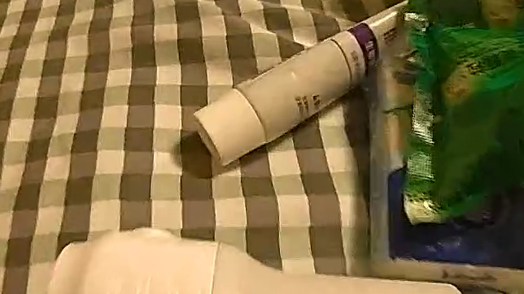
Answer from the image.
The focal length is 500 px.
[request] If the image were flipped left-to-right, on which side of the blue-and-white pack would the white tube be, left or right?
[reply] right
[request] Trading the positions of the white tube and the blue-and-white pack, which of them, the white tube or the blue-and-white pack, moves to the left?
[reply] the blue-and-white pack
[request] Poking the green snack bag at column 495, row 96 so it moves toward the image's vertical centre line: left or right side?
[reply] right
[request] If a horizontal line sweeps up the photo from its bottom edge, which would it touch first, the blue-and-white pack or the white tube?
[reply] the blue-and-white pack
